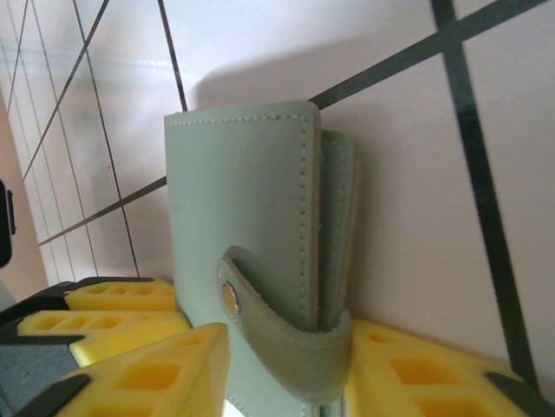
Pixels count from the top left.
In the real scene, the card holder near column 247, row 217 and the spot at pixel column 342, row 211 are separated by 1.0 inches, point to point.
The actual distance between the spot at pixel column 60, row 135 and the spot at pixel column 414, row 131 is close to 12.5 inches.
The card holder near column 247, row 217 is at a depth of 3.5 inches.
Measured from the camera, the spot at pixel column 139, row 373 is 2.8 inches away.
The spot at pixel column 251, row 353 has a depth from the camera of 3.9 inches.
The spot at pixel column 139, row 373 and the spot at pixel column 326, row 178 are 2.3 inches apart.
